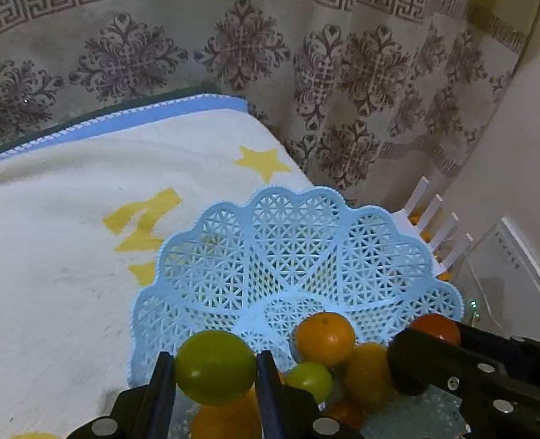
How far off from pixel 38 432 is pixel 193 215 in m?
0.20

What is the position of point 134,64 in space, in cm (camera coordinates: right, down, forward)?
(-15.7, -19.7, 37.0)

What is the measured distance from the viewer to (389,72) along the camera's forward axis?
436mm

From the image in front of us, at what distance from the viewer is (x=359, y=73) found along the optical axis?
1.496 feet

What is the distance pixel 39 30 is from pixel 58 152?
149 millimetres

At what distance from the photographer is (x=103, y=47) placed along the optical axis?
335mm

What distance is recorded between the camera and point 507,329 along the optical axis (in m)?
0.74

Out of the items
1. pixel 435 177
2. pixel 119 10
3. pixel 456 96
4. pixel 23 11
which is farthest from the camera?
pixel 435 177

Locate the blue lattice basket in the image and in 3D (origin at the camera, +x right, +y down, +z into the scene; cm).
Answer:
(291, 246), at (1.6, 2.0, 25.2)

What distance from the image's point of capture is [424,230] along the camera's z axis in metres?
0.93

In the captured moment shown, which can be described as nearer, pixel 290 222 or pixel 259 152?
pixel 290 222

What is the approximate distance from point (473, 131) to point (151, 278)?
0.81 meters

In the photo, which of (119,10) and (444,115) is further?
(444,115)

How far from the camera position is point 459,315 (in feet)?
0.67

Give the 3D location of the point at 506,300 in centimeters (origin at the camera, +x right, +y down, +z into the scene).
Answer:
(64.4, 18.0, 74.1)

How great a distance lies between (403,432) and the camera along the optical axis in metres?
0.18

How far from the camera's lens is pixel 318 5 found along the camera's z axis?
325 millimetres

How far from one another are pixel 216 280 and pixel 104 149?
17.7cm

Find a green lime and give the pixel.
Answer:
(214, 373)
